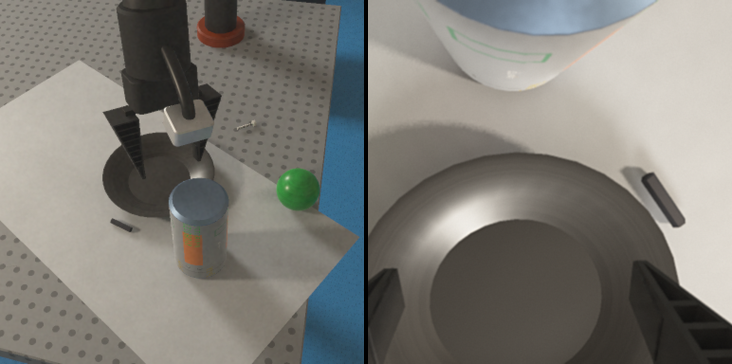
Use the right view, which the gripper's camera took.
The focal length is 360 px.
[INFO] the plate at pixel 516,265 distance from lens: 18.5 centimetres
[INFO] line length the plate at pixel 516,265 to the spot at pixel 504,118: 7.4 centimetres
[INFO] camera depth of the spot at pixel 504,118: 17.6 centimetres
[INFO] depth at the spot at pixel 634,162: 18.9 centimetres
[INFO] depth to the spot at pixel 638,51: 18.0 centimetres
